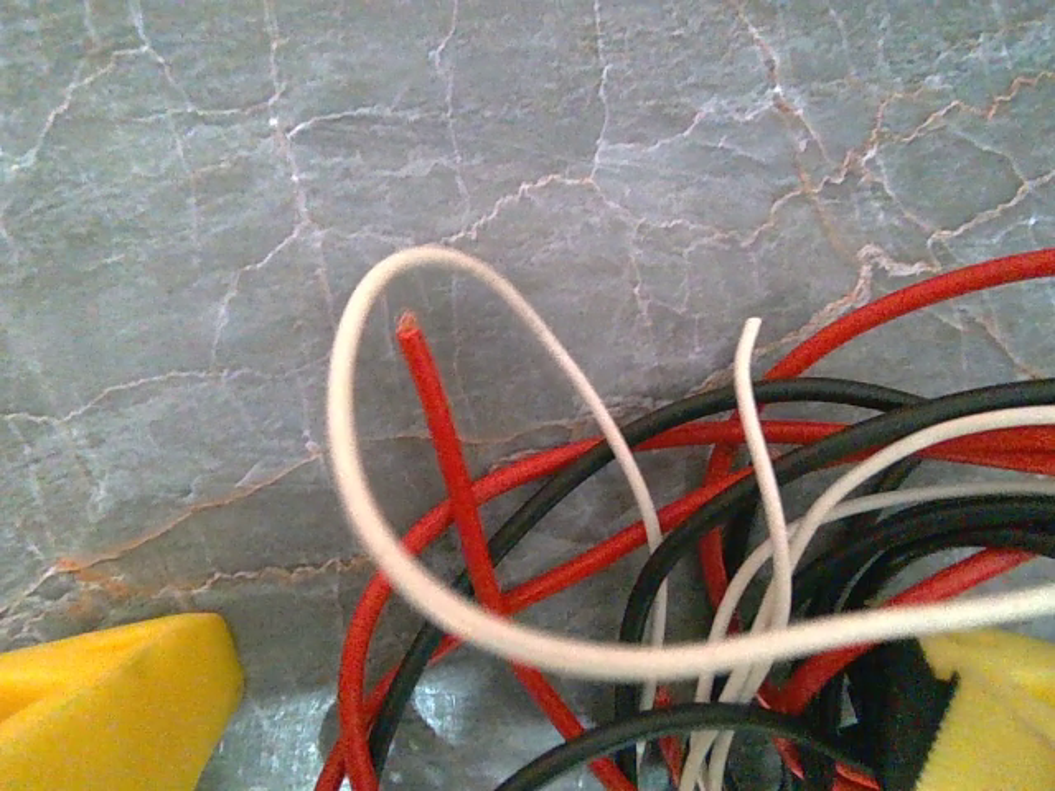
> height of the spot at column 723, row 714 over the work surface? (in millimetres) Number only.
19
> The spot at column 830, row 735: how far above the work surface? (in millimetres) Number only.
17
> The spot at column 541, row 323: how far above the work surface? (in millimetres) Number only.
0
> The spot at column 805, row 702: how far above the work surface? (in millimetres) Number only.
16
